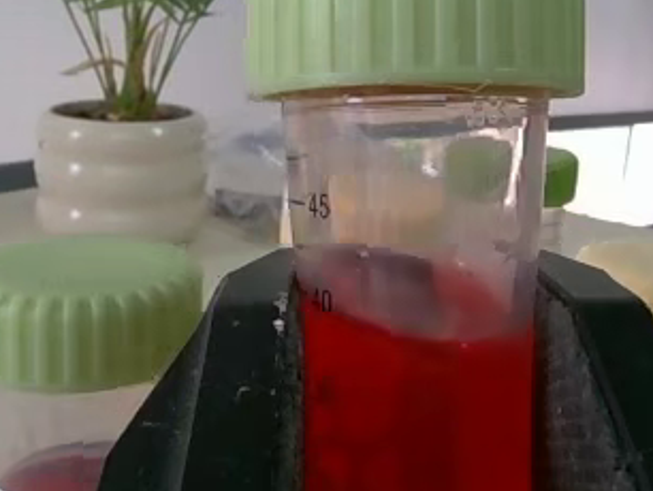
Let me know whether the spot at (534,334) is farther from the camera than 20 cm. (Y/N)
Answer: N
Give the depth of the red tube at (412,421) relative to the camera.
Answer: about 8 cm
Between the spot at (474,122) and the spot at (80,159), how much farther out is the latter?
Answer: about 38 cm
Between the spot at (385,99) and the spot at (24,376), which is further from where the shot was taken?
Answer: the spot at (24,376)
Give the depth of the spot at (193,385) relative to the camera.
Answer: about 7 cm
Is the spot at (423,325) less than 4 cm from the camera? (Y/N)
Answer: N
